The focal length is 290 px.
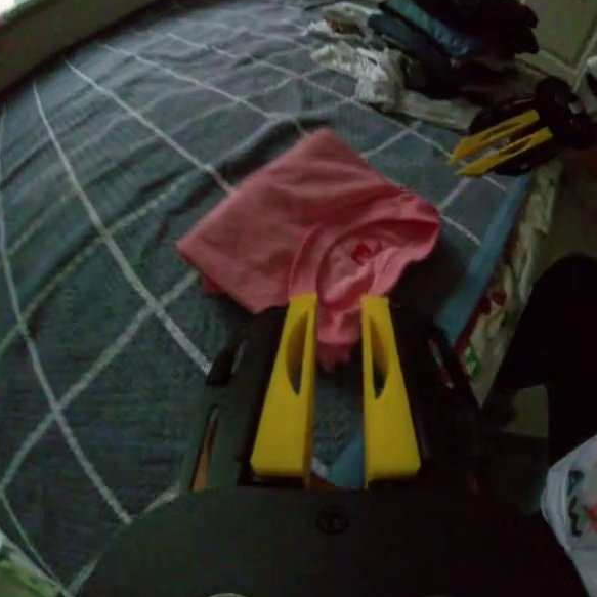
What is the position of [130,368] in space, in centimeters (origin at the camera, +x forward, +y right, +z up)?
(27.6, -17.9, -7.2)

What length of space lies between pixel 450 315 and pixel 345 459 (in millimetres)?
197

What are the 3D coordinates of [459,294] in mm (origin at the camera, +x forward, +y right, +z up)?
(317, 195, 5)

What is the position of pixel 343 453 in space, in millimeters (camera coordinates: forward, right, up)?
(242, 38, -142)

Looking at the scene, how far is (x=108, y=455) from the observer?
0.235 meters

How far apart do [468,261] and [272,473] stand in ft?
1.221

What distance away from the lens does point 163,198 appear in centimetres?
38.4

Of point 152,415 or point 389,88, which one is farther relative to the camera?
point 389,88

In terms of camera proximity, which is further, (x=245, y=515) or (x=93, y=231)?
(x=93, y=231)

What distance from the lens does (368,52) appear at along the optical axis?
1.919 feet

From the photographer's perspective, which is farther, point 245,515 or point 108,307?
point 108,307

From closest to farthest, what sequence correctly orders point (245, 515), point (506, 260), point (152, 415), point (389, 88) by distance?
point (245, 515), point (152, 415), point (506, 260), point (389, 88)

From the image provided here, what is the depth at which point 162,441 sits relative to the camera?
9.62 inches

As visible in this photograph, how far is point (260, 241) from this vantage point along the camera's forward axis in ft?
1.044

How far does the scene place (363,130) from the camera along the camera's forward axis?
0.473 metres

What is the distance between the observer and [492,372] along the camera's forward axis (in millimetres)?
295

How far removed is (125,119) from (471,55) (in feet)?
2.363

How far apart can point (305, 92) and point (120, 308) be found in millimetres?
549

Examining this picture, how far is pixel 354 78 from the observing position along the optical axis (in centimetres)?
57.2

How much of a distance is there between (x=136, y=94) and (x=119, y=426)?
71.2cm

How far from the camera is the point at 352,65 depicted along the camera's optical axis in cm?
58.3

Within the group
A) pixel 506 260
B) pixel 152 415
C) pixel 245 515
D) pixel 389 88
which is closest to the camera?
pixel 245 515

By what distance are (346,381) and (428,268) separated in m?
0.176
